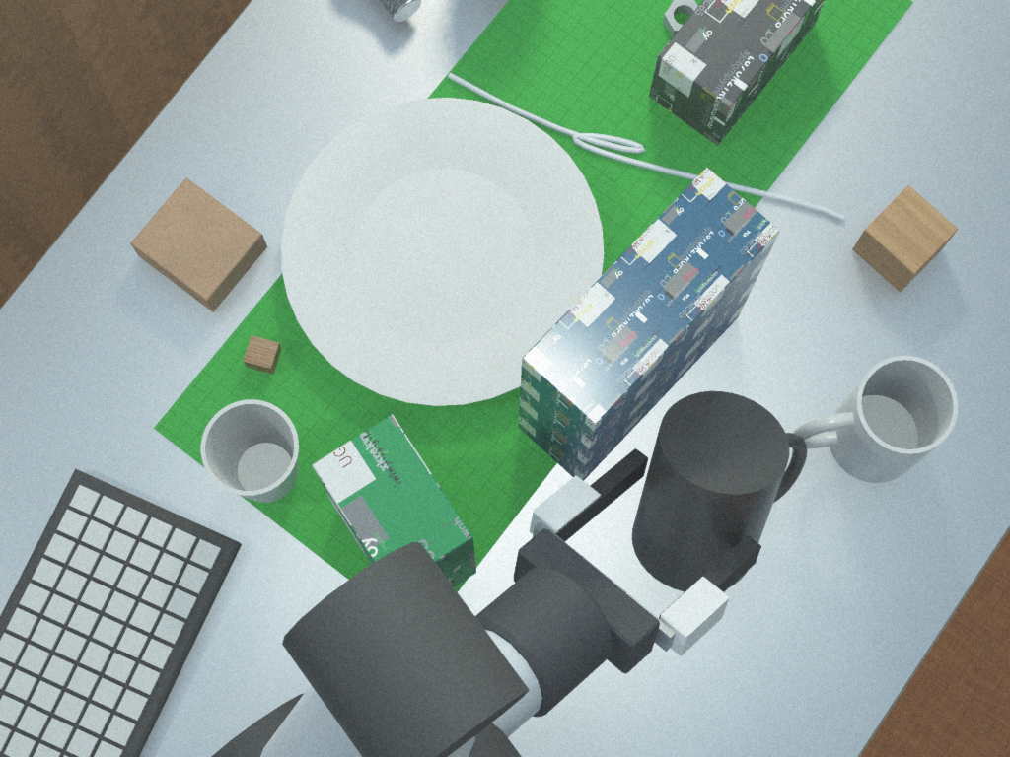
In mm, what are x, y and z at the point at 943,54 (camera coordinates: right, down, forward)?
(333, -246, 1369)

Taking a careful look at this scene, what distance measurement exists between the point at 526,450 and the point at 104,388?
0.310 m

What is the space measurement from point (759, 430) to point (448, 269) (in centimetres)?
28.1

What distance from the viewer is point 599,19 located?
137.4cm

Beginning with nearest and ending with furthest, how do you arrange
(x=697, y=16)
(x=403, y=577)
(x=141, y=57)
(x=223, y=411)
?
(x=403, y=577)
(x=223, y=411)
(x=697, y=16)
(x=141, y=57)

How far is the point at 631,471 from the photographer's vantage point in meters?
1.197

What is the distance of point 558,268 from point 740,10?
0.743 ft

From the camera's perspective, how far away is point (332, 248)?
1322 millimetres

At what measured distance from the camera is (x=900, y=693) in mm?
1258

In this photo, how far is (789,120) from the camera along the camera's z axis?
1355 mm

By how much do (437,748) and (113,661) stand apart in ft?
1.600

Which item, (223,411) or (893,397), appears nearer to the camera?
(223,411)

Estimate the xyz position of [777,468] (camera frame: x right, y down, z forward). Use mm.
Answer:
(174, 58, 1151)

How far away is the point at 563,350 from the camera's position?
110.1 cm

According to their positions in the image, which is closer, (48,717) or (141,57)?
(48,717)

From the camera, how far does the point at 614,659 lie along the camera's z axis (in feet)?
3.683

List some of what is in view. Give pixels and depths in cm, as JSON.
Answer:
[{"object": "box", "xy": [642, 324], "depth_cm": 110.5}]

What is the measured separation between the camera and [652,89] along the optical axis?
134.2 cm
